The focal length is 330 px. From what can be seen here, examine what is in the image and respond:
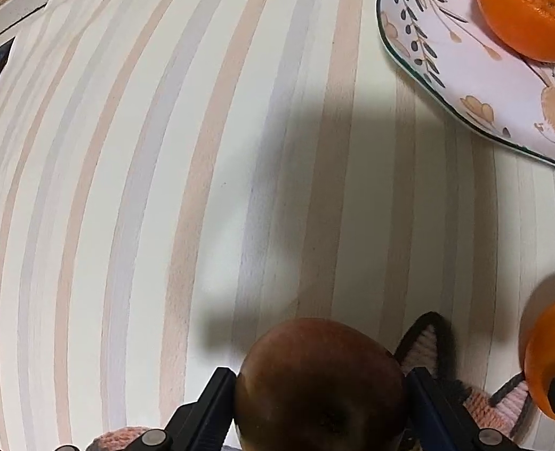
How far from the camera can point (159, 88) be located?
7.04 inches

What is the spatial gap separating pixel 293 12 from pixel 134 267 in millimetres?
182

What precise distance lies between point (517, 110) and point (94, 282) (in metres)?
0.253

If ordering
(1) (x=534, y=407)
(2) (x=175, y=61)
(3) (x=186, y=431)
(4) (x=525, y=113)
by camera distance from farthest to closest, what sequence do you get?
1. (2) (x=175, y=61)
2. (4) (x=525, y=113)
3. (1) (x=534, y=407)
4. (3) (x=186, y=431)

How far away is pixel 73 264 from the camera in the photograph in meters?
0.158

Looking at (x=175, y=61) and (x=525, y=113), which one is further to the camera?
(x=175, y=61)

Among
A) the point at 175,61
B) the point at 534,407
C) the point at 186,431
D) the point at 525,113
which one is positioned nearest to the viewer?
the point at 186,431

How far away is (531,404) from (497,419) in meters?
0.023

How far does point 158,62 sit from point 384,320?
8.00 inches

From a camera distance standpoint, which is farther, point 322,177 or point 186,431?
point 322,177

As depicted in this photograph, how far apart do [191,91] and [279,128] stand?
61 mm

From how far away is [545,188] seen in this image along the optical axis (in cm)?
13.7

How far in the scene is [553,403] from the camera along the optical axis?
0.078 m

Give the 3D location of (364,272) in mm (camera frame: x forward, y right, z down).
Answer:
(138, 38, 20)

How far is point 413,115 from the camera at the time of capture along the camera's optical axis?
0.509 feet

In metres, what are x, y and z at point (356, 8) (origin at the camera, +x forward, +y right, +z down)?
(0.180, 0.046, -0.149)

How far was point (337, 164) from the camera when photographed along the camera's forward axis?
0.152 m

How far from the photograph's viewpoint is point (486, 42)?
15.7cm

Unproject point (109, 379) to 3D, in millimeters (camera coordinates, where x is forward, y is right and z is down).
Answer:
(140, -91, 74)

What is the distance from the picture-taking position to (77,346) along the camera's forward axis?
146 millimetres

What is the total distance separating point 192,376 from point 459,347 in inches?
4.93

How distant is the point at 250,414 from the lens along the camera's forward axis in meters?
0.082
